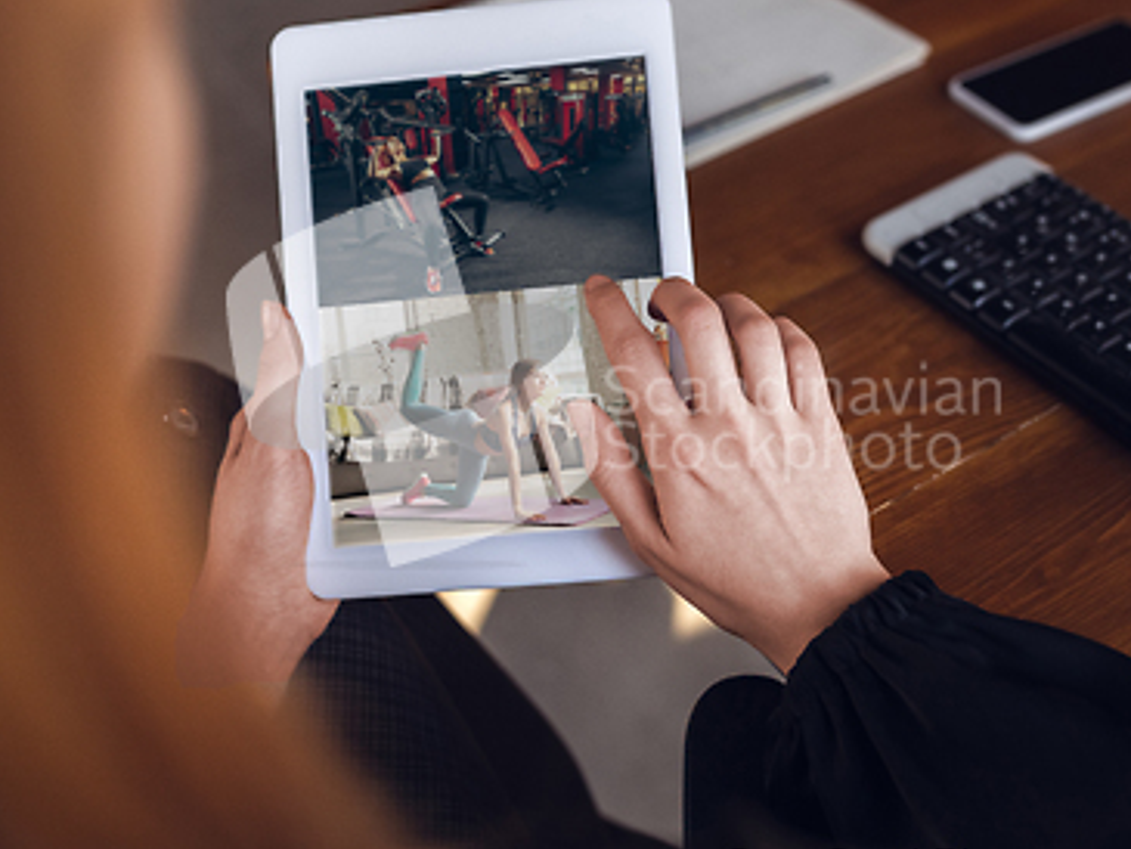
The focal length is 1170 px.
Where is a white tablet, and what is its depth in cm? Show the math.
Pixel: (472, 277)
Opposite edges: (429, 587), (503, 10)
Span in the image = √((503 - 429)² + (587 - 10)²) = 582 px
Real span ≈ 21.4 cm
Distance from the camera = focal length × real span / span in the image = 1170 × 21.4 / 582 = 43.0 cm
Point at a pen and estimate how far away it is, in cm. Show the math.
Pixel: (754, 106)
Opposite edges: (686, 137), (828, 75)
Span in the image = √((828 - 686)² + (137 - 75)²) = 155 px
Real span ≈ 7.2 cm
Distance from the camera = focal length × real span / span in the image = 1170 × 7.2 / 155 = 54.3 cm
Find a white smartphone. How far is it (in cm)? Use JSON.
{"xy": [1070, 79], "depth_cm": 55.7}
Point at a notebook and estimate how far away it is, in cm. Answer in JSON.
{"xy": [742, 29], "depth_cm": 59.4}
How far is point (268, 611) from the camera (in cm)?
43.1
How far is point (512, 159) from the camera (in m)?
0.440
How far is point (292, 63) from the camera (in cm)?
44.3
